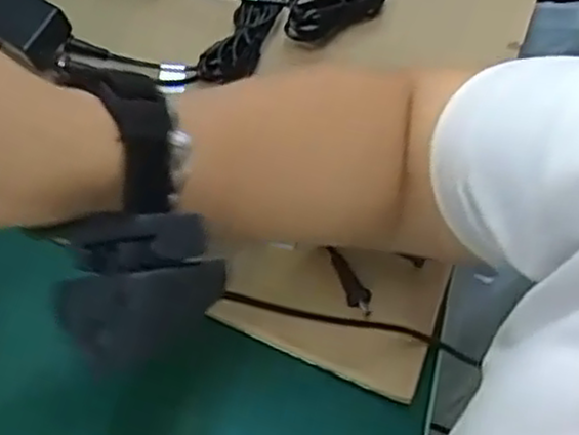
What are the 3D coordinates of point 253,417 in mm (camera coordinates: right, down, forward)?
(-19, 92, 364)

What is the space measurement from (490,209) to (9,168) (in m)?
0.177

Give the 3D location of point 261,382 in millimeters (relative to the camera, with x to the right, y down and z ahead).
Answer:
(-15, 78, 373)

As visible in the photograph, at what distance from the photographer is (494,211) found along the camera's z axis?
0.975ft

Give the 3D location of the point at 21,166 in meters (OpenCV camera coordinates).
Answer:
(-0.081, -0.015, 0.216)

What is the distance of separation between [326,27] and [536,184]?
255 mm

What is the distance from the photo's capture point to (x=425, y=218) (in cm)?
37.3

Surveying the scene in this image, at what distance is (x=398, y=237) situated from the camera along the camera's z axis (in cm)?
37.7

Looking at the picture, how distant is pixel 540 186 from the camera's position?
11.20 inches

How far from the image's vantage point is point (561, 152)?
0.278 m

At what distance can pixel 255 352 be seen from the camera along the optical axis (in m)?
0.381

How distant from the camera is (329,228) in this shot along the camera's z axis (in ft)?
1.174

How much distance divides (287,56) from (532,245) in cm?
25.6

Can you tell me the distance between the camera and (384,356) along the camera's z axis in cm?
38.8

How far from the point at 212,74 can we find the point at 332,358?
191 mm

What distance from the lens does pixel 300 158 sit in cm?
33.7
